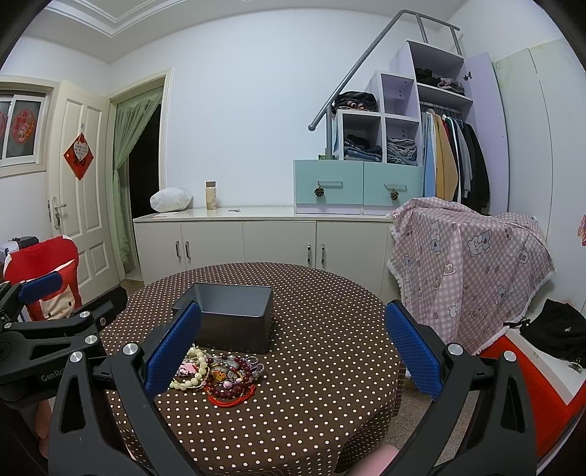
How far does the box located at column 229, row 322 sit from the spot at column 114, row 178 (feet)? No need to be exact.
8 feet
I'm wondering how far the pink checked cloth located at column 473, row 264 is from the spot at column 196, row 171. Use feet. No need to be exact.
6 feet
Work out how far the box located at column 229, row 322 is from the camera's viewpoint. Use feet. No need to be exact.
1 foot
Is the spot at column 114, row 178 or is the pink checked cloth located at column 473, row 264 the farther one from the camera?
the spot at column 114, row 178
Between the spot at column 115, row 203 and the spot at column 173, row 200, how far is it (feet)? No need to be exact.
4 feet
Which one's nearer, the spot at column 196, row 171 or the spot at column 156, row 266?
the spot at column 156, row 266
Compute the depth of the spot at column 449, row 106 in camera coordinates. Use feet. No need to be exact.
4 feet
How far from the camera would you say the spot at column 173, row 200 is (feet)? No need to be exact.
5 feet
